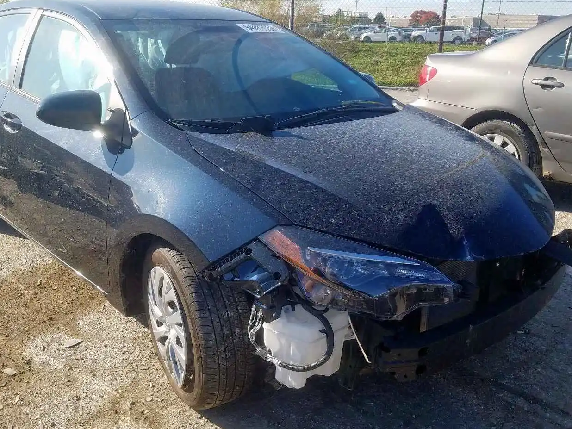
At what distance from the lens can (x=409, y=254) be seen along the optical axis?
2.13 meters

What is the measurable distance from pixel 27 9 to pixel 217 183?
2.26 m

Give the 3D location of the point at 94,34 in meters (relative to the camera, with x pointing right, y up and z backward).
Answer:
(-0.95, 0.89, -2.95)

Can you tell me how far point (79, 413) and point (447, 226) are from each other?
1.67 m

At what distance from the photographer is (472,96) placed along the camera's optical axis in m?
5.31

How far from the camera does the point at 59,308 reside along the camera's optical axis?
132 inches

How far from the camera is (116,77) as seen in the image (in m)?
2.75

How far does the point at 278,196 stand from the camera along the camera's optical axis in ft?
7.18

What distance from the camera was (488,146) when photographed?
10.2 feet

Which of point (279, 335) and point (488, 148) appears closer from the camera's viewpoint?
point (279, 335)

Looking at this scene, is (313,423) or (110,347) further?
(110,347)

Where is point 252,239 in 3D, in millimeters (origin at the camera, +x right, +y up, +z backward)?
(-116, -89, -2099)

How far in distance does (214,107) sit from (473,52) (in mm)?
3521

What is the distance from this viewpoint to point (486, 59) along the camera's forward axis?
5321 mm

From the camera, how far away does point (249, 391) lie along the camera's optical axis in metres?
2.38

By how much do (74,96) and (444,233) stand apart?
1.67m

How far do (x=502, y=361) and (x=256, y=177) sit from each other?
155cm

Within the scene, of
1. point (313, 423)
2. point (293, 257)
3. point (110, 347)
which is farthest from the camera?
point (110, 347)

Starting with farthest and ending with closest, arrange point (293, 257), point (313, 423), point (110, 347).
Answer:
point (110, 347) > point (313, 423) > point (293, 257)

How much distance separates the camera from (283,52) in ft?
11.4

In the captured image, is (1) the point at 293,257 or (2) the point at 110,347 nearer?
(1) the point at 293,257

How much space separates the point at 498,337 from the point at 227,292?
106 cm

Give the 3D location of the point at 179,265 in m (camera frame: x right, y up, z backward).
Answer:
(-0.41, -0.19, -2.28)
